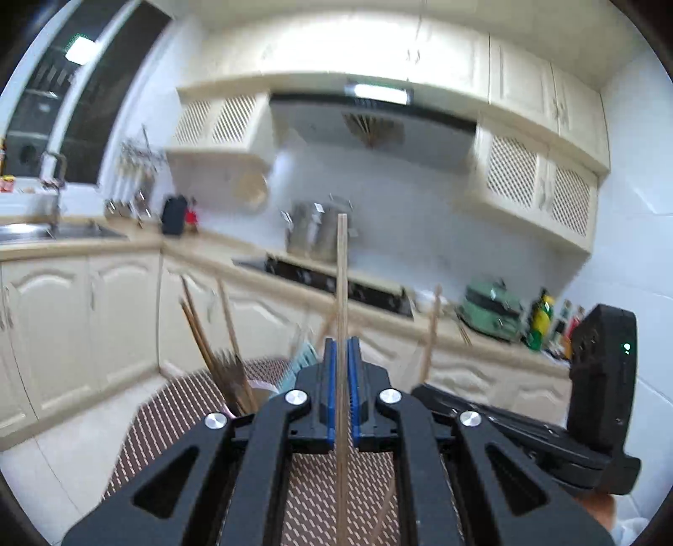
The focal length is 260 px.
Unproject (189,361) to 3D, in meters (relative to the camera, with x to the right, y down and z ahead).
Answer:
(-0.705, 0.386, 1.042)

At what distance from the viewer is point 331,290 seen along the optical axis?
935mm

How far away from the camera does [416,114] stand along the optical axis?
78.0cm

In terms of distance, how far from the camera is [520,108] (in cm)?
70.9

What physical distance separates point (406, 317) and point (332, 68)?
113.0 centimetres

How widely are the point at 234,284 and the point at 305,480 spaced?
2.615 ft

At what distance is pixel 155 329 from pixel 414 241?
143.2 cm

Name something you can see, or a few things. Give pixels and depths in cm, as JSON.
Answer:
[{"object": "pink cup", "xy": [257, 389], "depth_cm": 26.0}]

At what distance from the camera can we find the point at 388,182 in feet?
4.243

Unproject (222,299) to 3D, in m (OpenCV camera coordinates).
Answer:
(-0.453, 0.074, 0.944)

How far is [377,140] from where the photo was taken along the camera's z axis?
1093mm

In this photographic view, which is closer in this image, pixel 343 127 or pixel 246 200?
pixel 343 127

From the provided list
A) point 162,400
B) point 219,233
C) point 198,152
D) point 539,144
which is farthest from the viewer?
point 219,233

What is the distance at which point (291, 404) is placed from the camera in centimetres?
6.8

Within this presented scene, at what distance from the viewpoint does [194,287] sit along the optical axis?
976mm

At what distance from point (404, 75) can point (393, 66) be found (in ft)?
0.230

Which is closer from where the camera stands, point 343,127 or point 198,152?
point 343,127

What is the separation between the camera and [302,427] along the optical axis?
0.063 m
